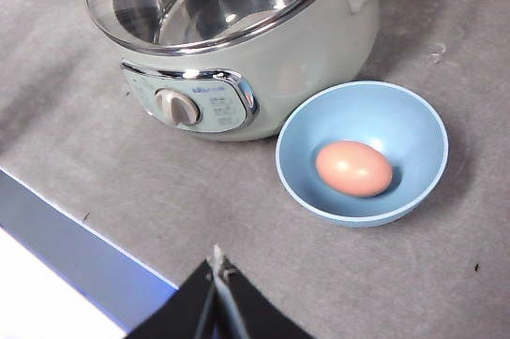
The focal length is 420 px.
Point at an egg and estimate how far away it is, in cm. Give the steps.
Position in the image: (351, 167)
Edge pixels: (317, 156), (390, 180)
Apparent size = sqrt((390 - 317)**2 + (180 - 156)**2) = 77 px
Real size ~ 5.8 cm
Depth = focal length * real size / apparent size = 420 * 5.8 / 77 = 31.6 cm
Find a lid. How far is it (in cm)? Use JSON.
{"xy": [155, 7], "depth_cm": 43.1}
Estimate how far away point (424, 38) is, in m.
0.406
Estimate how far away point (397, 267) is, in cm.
31.7
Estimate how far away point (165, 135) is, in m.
0.449
